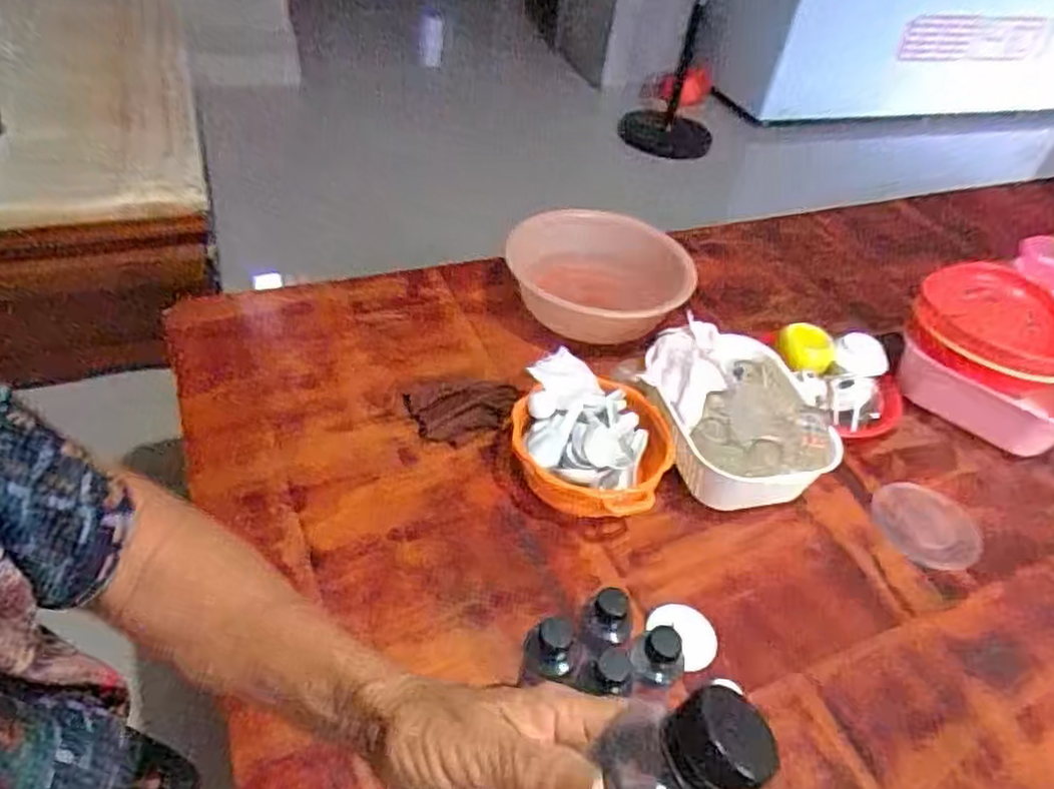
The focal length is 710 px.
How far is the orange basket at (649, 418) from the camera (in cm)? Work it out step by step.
Endpoints: (509, 445), (674, 445)
Physical span ≈ 22.9 cm
Span in pixels = 674 - 509 = 165 px
Distance from the camera = focal length * physical span / span in pixels = 710 * 22.9 / 165 = 98.5 cm
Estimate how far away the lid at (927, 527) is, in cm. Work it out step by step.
Endpoints: (871, 498), (981, 553)
Physical span ≈ 17.7 cm
Span in pixels = sqrt((981 - 871)^2 + (553 - 498)^2) = 123 px
Distance from the camera = focal length * physical span / span in pixels = 710 * 17.7 / 123 = 102.2 cm
